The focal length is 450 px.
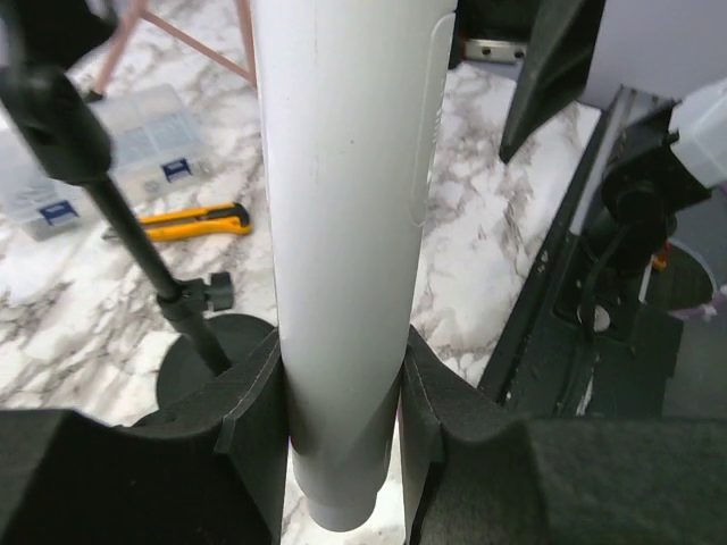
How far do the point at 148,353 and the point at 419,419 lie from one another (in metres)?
0.370

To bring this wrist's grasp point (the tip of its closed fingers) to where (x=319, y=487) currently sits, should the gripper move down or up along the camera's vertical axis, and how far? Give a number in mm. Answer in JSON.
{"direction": "down", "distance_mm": 44}

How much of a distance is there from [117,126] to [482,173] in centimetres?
42.3

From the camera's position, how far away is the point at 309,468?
0.422ft

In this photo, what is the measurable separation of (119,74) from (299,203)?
678mm

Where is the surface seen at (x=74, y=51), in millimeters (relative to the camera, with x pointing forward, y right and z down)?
(151, -100, -78)

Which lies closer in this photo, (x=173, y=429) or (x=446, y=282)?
(x=173, y=429)

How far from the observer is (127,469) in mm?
47

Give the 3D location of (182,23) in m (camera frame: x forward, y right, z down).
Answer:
(0.688, -0.289, -0.398)

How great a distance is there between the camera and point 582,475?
0.031 metres

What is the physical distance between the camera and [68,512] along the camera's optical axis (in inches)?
1.53

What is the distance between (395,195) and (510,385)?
344 mm

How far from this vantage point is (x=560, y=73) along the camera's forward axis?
22.6 centimetres

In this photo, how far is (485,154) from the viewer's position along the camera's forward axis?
545 millimetres

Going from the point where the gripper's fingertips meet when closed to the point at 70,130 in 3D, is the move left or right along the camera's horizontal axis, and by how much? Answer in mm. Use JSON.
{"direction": "left", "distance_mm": 93}

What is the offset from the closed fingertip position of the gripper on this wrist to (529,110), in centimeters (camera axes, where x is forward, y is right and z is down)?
(6.3, 8.5, -9.9)

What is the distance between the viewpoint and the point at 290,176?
0.262 feet

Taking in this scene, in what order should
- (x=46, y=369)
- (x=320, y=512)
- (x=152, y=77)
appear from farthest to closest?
(x=152, y=77) > (x=46, y=369) > (x=320, y=512)

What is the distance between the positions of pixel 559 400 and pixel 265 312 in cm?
27.1

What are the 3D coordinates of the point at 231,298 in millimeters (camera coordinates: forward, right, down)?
(257, -79, 12)

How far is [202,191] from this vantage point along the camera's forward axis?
495 mm

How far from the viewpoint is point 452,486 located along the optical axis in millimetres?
54

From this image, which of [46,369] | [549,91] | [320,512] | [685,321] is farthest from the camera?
[685,321]

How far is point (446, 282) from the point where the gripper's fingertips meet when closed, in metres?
0.303

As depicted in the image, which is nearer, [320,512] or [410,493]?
[410,493]

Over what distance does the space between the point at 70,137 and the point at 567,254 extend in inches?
17.40

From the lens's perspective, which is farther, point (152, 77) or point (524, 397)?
point (152, 77)
